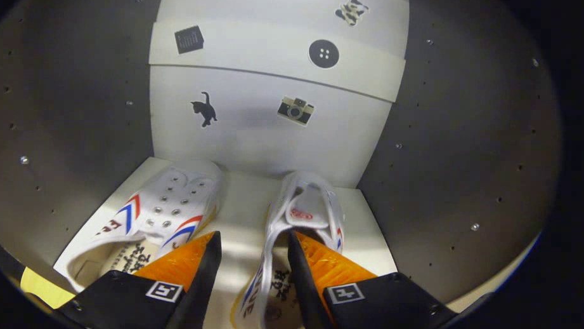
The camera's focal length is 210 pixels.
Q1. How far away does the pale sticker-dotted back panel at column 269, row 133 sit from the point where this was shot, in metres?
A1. 0.263 m

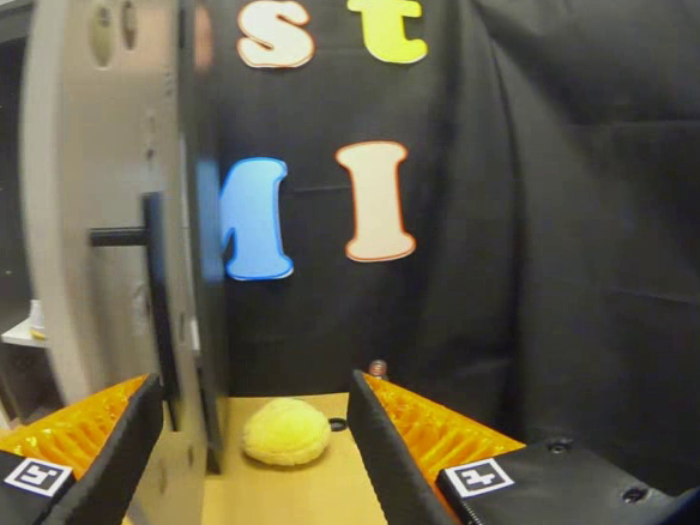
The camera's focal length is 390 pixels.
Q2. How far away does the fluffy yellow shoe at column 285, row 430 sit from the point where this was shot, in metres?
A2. 0.669 m

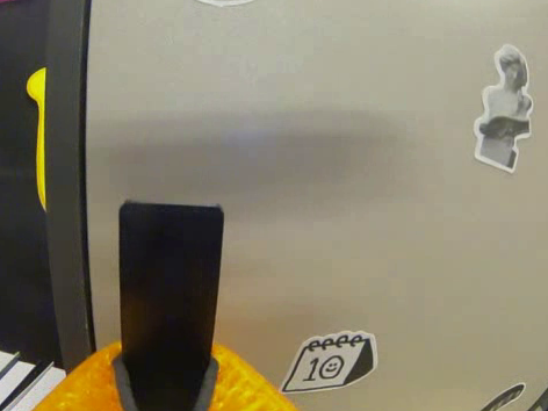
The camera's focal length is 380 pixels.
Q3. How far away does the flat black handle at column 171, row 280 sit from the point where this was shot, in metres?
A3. 0.107 m

